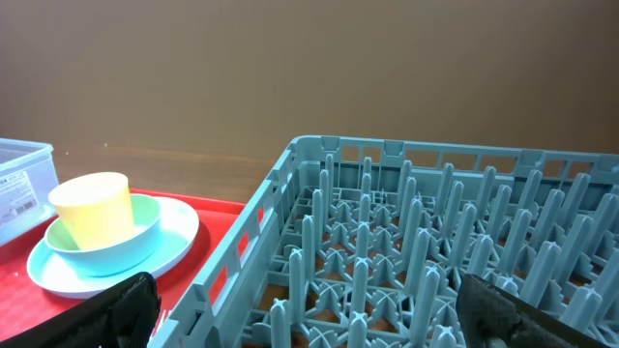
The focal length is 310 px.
Operator: Would a gripper nudging the yellow cup straight to the image's closest side edge push it right or left?
Robot: left
Operator: Suppose a check flags an error unless the yellow cup sits left of the gripper from the camera's view. Would the check pass?
Robot: yes
